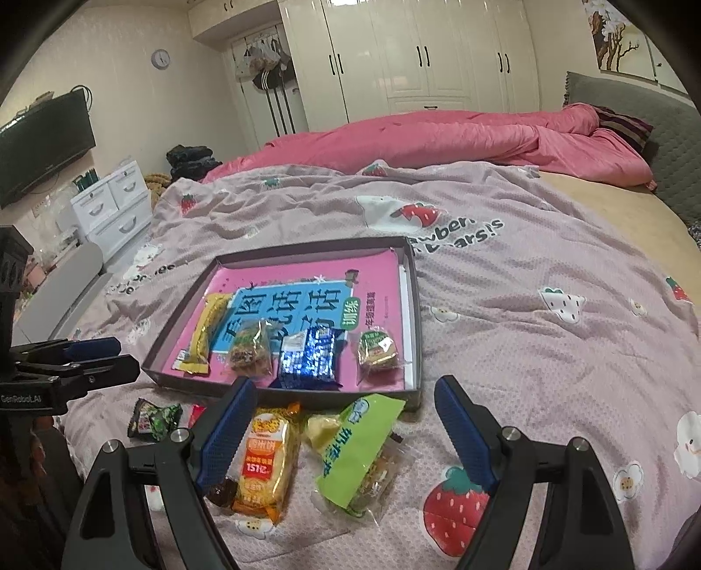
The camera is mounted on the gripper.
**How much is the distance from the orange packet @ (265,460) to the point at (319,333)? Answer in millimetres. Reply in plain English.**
That's roughly 122 mm.

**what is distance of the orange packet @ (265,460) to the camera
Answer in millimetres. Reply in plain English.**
170 mm.

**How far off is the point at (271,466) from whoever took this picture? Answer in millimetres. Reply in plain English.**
Depth: 166 mm.

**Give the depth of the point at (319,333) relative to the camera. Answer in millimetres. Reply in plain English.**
About 246 mm from the camera.

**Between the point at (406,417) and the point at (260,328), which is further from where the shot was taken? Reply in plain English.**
The point at (260,328) sits farther back.

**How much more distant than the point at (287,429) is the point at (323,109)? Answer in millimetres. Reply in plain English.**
I'd say 1864 mm.

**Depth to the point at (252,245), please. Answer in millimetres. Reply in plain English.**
I'd estimate 456 mm.

